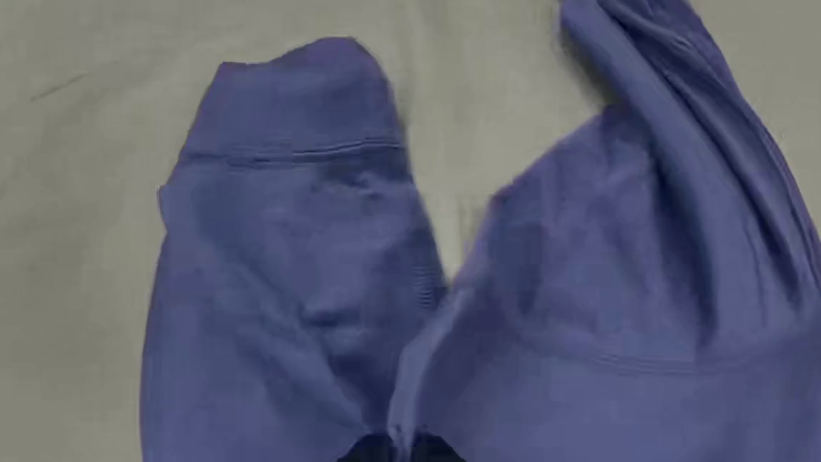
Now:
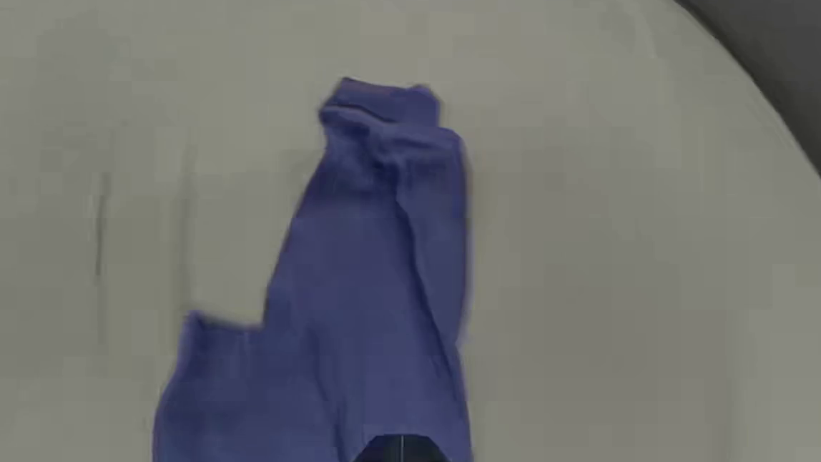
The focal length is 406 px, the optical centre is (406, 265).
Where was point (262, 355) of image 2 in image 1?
moved
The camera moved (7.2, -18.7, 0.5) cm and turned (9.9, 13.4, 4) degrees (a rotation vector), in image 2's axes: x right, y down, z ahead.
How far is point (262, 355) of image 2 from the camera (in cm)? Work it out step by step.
In image 1: it moved, so can't triangulate
Depth by eye ≈ 21.7 cm
